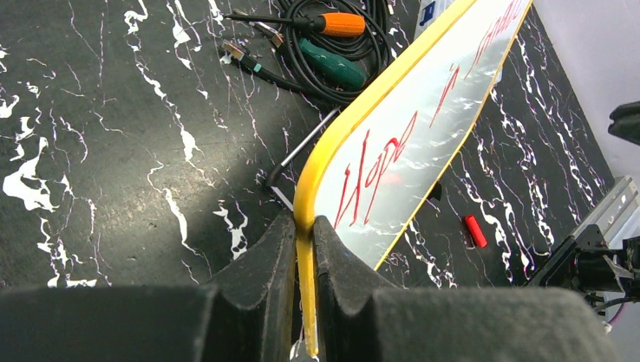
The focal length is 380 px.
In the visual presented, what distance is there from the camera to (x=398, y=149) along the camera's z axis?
0.658 feet

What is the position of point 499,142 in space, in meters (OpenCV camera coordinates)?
(0.272, -0.059, 0.572)

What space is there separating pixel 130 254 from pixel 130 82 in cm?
14.9

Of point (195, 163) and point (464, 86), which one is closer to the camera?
point (464, 86)

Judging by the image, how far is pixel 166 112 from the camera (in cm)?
33.4

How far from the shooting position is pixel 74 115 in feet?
0.970

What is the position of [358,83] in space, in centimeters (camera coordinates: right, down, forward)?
(4.4, -11.2, 43.1)

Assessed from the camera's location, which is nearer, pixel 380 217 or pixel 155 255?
pixel 380 217

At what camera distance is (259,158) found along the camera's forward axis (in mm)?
371

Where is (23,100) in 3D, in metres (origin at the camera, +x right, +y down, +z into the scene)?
(-0.230, -0.062, 0.280)

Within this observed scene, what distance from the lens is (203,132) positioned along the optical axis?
34.7 cm

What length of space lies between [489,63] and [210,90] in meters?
0.251

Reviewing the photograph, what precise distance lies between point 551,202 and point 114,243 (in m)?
0.623

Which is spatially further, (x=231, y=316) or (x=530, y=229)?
(x=530, y=229)

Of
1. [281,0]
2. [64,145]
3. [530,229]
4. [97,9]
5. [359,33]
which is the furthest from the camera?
[530,229]

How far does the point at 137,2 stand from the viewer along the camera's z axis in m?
0.339

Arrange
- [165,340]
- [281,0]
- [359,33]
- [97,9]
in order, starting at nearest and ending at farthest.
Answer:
[165,340], [97,9], [281,0], [359,33]

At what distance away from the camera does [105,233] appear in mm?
292

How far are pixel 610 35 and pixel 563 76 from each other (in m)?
0.096

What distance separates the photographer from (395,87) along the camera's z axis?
13.9cm

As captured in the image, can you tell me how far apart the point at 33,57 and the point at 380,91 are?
0.997 ft

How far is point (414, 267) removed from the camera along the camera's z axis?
44.1cm

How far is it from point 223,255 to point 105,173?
0.120 m
